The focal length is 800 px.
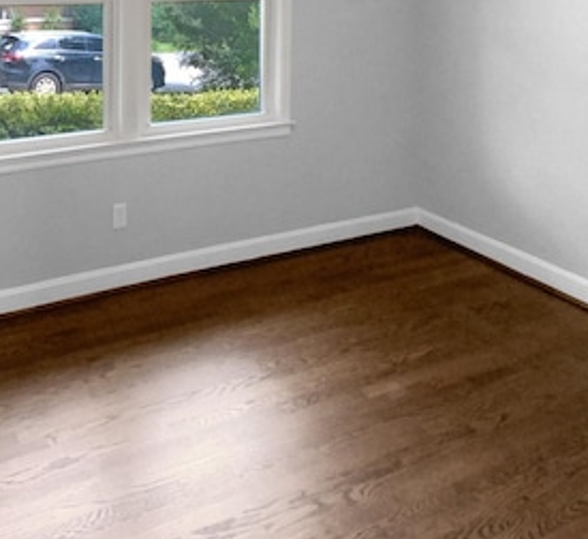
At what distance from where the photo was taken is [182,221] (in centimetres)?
418

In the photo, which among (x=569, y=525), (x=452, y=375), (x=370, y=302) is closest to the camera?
(x=569, y=525)

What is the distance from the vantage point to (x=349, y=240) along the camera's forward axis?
4913 mm

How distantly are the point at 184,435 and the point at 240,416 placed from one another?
241 mm

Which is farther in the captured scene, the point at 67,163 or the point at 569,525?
the point at 67,163

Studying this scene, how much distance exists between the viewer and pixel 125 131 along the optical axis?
12.6 feet

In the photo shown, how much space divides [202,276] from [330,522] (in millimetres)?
2052

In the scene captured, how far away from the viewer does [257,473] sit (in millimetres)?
2589

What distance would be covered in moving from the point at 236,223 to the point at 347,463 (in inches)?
78.0

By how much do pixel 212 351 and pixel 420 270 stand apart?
5.02ft

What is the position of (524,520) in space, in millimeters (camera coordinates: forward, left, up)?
(2497, -632, -708)

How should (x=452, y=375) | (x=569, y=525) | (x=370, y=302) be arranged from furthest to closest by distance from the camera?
(x=370, y=302) > (x=452, y=375) > (x=569, y=525)

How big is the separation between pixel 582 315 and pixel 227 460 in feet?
6.98

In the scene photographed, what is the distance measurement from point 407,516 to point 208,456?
64 centimetres

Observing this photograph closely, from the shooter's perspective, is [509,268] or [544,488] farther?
[509,268]

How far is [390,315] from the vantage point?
3906mm

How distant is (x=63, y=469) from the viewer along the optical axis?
251 cm

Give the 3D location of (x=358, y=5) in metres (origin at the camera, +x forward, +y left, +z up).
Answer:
(4.58, -0.35, 1.50)

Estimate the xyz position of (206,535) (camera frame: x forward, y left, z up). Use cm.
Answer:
(228, 25, -74)

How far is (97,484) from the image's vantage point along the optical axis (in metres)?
2.46

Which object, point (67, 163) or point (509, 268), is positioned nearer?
point (67, 163)

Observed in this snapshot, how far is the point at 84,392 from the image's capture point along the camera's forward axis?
9.83 ft

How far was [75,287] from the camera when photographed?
3827 mm
